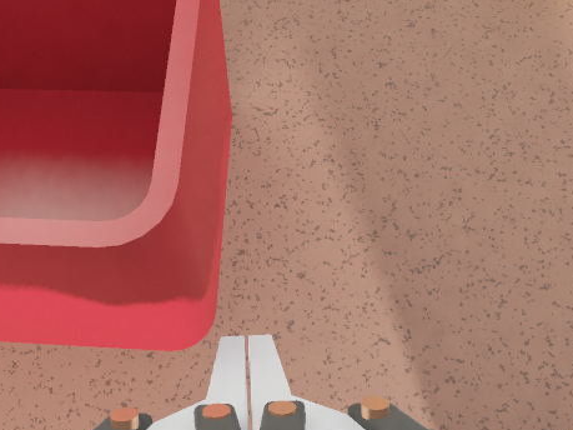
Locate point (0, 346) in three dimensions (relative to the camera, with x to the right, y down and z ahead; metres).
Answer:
(-0.092, 0.043, 0.194)

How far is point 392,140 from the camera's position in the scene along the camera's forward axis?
229 mm

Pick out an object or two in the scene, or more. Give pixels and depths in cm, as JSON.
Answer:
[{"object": "bin", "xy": [3, 110], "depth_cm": 22.8}]

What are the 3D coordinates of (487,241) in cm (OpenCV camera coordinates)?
(6.6, 0.9, 21.3)

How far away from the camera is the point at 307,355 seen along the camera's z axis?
7.70 inches

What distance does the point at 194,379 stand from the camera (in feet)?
0.63

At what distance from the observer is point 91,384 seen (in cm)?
19.0

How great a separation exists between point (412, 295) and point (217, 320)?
0.207ft

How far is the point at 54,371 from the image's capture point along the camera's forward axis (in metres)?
0.19

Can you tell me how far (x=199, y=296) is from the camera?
0.17 metres

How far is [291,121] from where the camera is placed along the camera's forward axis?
0.23m

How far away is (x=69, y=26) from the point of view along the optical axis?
0.655 feet
